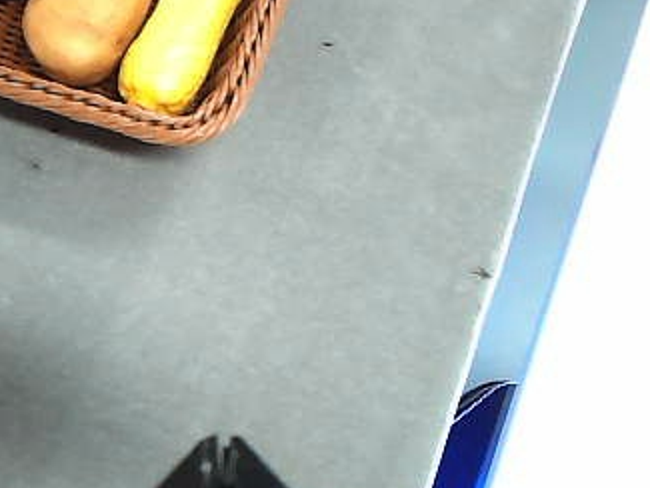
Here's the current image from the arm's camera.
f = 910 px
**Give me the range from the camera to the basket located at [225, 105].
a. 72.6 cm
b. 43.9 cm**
b. 43.9 cm

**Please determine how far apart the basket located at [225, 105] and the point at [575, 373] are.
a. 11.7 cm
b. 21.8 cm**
b. 21.8 cm

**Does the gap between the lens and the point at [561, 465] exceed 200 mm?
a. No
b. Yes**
b. Yes

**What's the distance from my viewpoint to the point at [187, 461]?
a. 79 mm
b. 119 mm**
b. 119 mm

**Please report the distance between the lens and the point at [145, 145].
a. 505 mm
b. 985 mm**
a. 505 mm

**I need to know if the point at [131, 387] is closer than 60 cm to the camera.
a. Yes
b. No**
a. Yes

